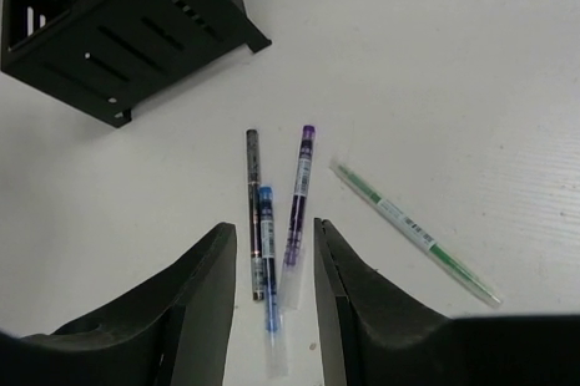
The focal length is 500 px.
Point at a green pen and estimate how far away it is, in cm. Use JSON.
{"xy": [412, 232], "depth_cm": 33.2}
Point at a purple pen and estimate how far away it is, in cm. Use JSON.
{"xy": [291, 277], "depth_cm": 36.6}
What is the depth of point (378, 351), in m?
0.045
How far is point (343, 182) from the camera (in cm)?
37.2
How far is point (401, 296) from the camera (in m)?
0.088
